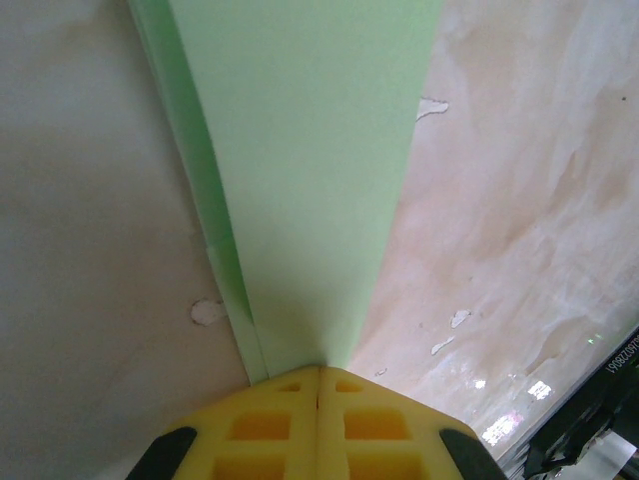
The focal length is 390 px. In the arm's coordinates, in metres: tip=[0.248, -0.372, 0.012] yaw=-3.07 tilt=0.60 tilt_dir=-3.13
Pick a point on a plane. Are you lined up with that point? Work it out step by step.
Plane: at (300, 150)
Going straight down, the gripper lands at: (313, 383)
Offset right in the picture ≈ -0.006 m
Offset up in the picture ≈ 0.058 m
Picture right, in the arm's axes = (cos(yaw), sin(yaw)) = (cos(-3.07), sin(-3.07)) = (-0.997, -0.072)
Picture up, in the arm's axes = (-sin(yaw), cos(yaw)) = (0.072, -0.997)
Move = offset right * picture right + offset up * picture up = -0.006 * (-0.997, -0.072) + 0.058 * (0.072, -0.997) = (0.010, -0.057) m
Goal = tip + move = (0.248, -0.372) + (0.010, -0.057) = (0.258, -0.429) m
Distance to move = sqrt(0.010^2 + (-0.057)^2) = 0.058 m
Lined up (within 0.02 m)? 0.058 >= 0.02, so no
